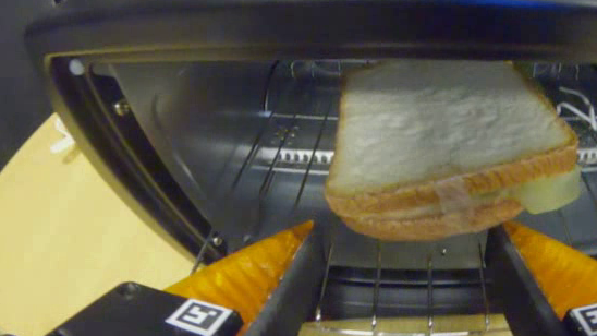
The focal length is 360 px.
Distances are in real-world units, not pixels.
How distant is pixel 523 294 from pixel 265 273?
85 millimetres

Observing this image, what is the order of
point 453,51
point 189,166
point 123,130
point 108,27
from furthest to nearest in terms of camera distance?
point 189,166, point 123,130, point 108,27, point 453,51

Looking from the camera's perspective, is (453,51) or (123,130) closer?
(453,51)

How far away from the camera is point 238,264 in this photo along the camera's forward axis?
0.412 ft

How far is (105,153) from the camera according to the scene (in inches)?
4.52

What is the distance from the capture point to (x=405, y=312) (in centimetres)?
16.2

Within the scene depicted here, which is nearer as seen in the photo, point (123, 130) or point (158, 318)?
point (158, 318)

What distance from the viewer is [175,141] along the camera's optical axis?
14.2cm

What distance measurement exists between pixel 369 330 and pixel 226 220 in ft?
0.313

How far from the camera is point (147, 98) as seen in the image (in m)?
0.120

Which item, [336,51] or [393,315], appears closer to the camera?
[336,51]

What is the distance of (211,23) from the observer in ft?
0.198

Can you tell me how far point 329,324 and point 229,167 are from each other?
105 millimetres

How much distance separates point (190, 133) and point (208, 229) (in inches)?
2.12

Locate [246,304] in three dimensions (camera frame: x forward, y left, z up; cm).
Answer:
(10.2, 1.9, -4.8)

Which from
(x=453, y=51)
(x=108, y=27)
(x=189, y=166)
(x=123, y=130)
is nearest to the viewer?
(x=453, y=51)

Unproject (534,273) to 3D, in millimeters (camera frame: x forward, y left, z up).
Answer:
(94, -71, -44)

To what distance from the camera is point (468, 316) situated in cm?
15.1

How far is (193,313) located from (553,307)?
0.096m

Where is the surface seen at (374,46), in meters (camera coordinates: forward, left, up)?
(0.054, -0.012, 0.023)

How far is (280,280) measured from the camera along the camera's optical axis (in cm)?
11.5

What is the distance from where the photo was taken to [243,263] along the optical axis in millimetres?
126

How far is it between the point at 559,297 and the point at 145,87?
0.502 ft
